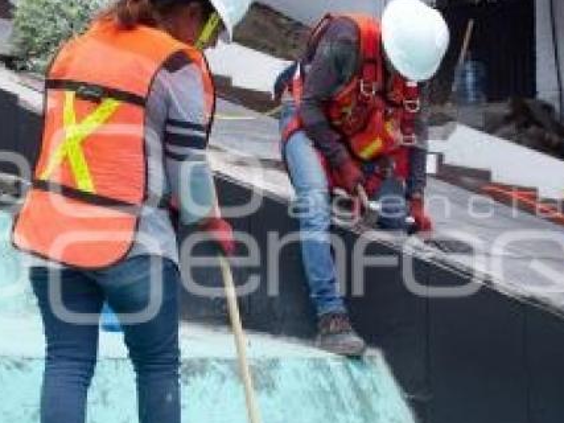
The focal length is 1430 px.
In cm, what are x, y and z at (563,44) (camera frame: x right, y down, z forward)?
(268, -159, 1353)

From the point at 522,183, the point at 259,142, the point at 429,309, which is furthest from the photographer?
the point at 522,183

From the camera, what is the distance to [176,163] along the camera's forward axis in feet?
13.4

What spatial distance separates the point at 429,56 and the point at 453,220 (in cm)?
152

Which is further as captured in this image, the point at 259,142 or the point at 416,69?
the point at 259,142

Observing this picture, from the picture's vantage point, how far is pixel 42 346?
4951mm

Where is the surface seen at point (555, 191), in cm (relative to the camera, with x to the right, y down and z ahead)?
(194, -15, 1007)

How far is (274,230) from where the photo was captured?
6.49m

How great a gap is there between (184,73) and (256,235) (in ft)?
8.45

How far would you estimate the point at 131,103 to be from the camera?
3.99m

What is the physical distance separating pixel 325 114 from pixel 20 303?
61.5 inches

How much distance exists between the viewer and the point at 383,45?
6425 millimetres

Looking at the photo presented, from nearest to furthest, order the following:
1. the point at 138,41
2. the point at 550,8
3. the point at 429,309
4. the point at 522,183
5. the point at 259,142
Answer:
the point at 138,41 → the point at 429,309 → the point at 259,142 → the point at 522,183 → the point at 550,8

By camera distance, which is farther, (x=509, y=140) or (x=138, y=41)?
(x=509, y=140)

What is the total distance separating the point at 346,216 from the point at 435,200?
194 cm

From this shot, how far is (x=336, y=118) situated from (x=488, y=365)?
4.38 ft

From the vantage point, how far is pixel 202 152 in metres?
4.11

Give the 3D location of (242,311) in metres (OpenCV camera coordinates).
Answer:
(-0.18, 0.46, 6.52)

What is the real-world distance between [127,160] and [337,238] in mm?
2511

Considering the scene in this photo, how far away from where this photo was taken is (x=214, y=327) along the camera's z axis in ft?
20.9

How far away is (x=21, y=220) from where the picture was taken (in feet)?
13.3

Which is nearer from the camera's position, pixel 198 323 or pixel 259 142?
pixel 198 323

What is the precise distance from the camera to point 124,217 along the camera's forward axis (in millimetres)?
3980
